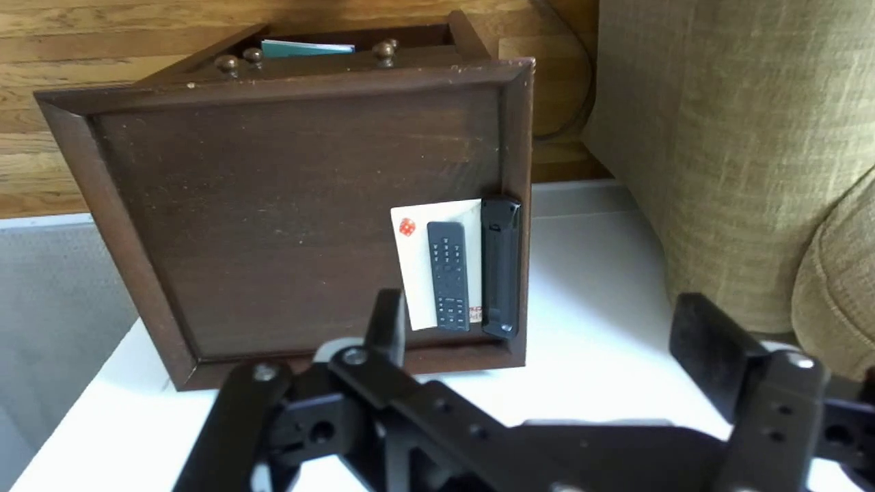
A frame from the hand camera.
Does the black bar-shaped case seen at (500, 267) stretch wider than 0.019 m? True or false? True
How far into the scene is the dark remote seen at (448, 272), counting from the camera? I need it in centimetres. 63 cm
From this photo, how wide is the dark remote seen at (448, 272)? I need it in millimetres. 43 mm
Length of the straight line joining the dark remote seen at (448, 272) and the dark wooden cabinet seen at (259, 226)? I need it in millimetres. 241 mm
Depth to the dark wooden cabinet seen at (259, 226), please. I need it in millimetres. 622 mm
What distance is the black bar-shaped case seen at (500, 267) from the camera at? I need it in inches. 24 in
